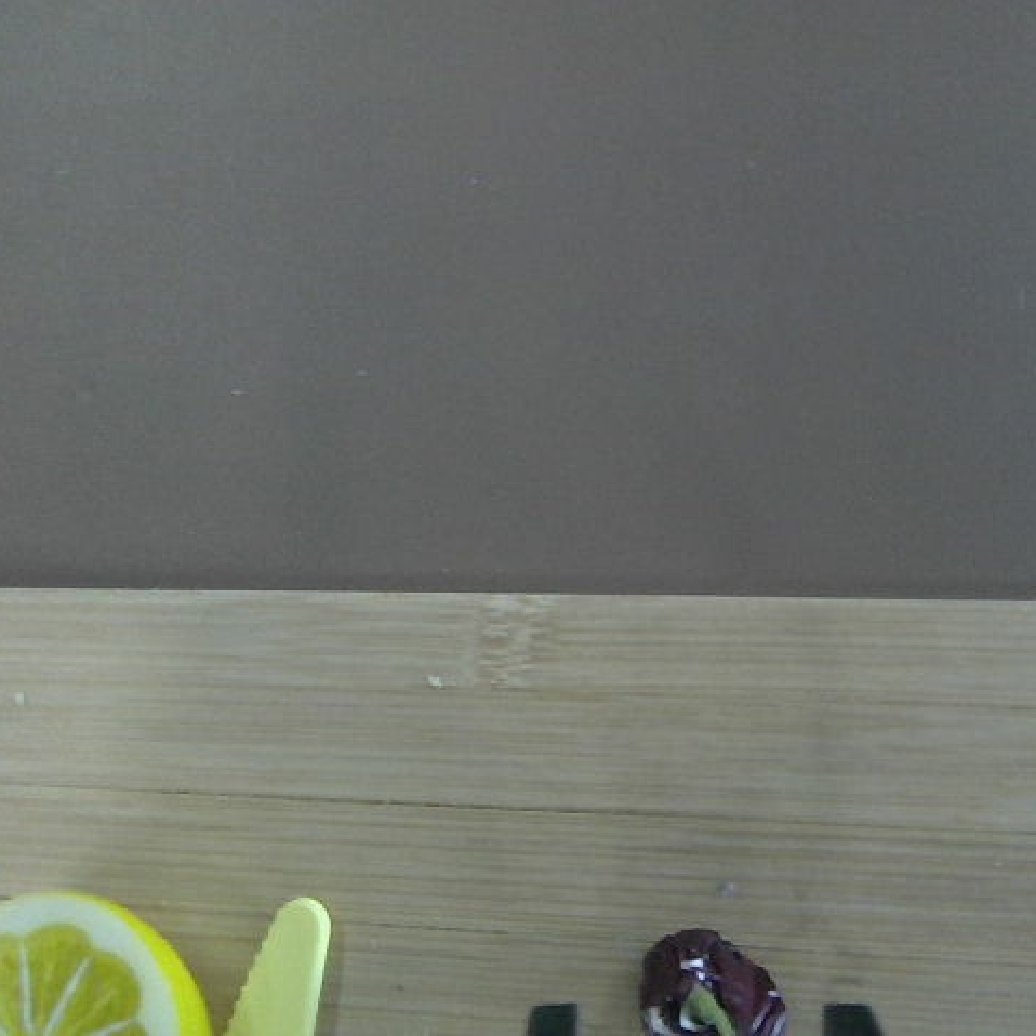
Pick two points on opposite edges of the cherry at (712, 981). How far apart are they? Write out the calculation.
True span ≈ 2.3 cm
Endpoints: (641, 981), (773, 981)
Span in the image = 773 - 641 = 132 px
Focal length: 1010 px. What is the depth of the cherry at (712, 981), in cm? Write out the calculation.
Distance from the camera = focal length × true span / span in the image = 1010 × 2.3 / 132 = 17.6 cm
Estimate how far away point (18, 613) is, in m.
0.214
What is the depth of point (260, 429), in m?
0.236
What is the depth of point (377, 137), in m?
0.248
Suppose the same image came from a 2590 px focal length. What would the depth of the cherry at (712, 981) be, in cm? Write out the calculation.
Distance from the camera = focal length × true span / span in the image = 2590 × 2.3 / 132 = 45.1 cm
